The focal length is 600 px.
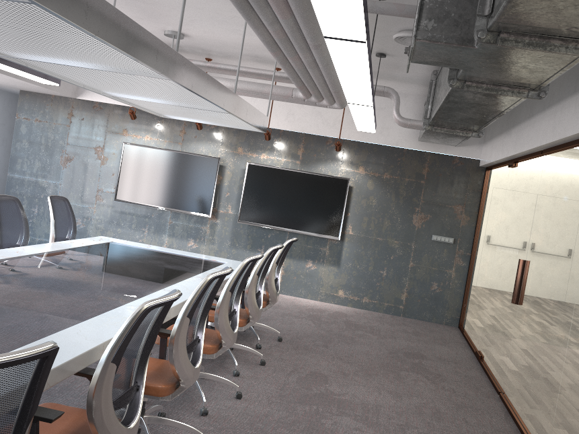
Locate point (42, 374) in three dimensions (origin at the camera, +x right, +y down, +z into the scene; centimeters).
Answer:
(-74, 47, 182)

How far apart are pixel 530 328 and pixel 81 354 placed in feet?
12.8

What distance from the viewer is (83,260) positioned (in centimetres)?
540

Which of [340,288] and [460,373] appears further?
[340,288]

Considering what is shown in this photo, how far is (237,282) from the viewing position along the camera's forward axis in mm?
4356

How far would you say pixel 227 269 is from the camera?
355 cm

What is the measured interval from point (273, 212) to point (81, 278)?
481 centimetres

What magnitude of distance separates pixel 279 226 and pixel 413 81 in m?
2.95

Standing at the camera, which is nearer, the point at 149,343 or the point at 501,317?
the point at 149,343

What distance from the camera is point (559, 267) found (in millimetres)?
4703

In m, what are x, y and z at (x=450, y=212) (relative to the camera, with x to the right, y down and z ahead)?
(2.42, -0.06, 8.92)

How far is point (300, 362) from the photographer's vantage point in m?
5.93

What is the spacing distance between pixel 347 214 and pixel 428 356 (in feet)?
9.37

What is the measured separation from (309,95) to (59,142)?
481 cm

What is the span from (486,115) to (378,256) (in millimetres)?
3812

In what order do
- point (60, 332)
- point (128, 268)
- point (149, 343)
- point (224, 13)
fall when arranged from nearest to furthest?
point (149, 343) < point (60, 332) < point (128, 268) < point (224, 13)

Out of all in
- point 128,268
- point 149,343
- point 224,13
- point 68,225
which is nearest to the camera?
point 149,343

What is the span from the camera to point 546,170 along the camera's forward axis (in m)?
5.55

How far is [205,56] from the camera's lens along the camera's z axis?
8.67 meters

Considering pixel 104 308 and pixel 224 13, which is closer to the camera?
pixel 104 308

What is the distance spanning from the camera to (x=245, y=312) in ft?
18.6

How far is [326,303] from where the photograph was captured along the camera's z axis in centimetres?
917

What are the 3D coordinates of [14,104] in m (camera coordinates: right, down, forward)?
(-5.14, -2.10, 11.24)
